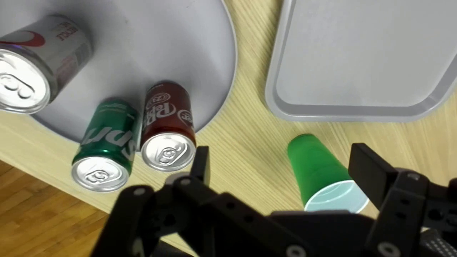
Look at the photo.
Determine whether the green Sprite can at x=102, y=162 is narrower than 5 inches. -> yes
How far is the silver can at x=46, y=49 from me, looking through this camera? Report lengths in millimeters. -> approximately 208 millimeters
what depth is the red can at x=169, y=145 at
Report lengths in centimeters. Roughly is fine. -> approximately 25 centimeters
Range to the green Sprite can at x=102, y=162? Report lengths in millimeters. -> approximately 253 millimeters
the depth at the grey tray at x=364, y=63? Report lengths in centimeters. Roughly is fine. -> approximately 36 centimeters
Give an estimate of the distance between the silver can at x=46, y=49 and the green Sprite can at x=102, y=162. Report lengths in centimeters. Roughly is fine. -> approximately 11 centimeters
